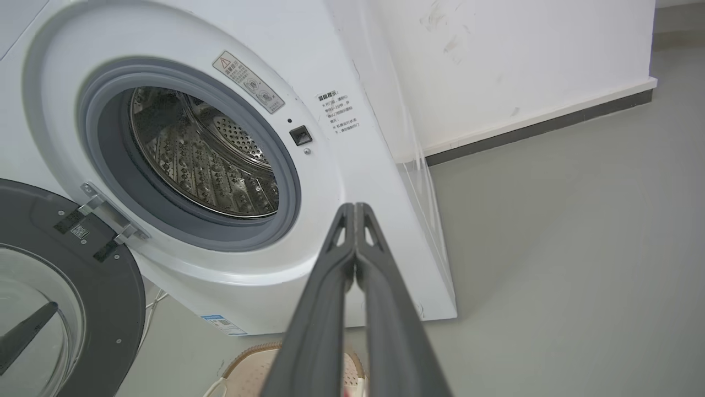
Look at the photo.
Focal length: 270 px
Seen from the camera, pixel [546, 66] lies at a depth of 74.6 centimetres.
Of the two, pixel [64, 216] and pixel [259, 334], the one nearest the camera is pixel [64, 216].
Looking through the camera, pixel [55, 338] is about 39.8 centimetres away.
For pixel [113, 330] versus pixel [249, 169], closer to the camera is pixel [113, 330].
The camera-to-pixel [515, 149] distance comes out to 87.3 centimetres.
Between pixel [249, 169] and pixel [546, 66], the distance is 91.4 centimetres.
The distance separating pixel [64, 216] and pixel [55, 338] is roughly 19.2 centimetres.
